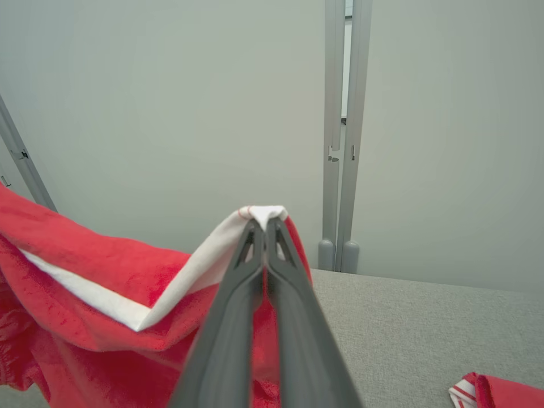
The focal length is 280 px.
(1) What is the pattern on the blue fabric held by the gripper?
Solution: The fabric held by the gripper is red with white trim, not blue.
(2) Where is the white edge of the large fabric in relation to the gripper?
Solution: Between the gripper's fingertips.
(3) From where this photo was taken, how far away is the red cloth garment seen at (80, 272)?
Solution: approx. 15.4 cm
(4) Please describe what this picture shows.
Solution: A gripper holds the white edge of a red cloth item above a grey speckled surface, with another red and white item at the lower right and pale panels behind.
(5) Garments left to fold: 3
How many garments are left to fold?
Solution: 3 garments.
